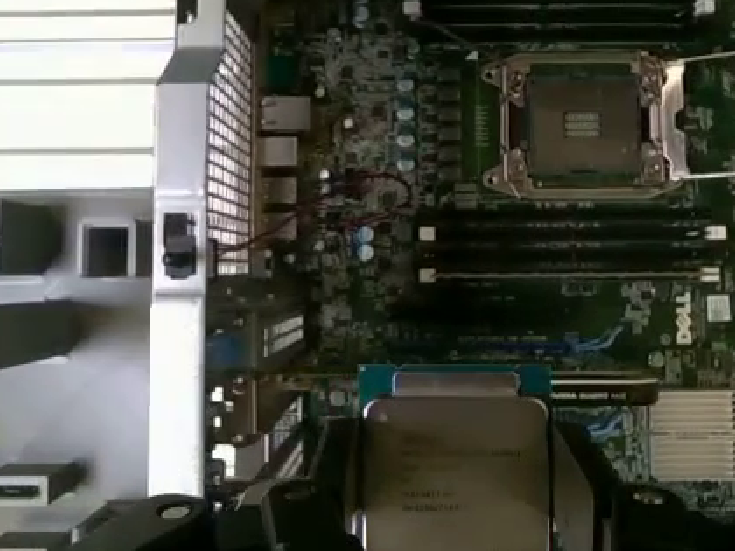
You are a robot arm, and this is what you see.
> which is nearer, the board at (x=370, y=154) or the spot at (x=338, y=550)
spot at (x=338, y=550)
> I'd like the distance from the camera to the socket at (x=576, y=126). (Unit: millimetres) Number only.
346
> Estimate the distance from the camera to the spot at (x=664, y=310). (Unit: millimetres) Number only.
346
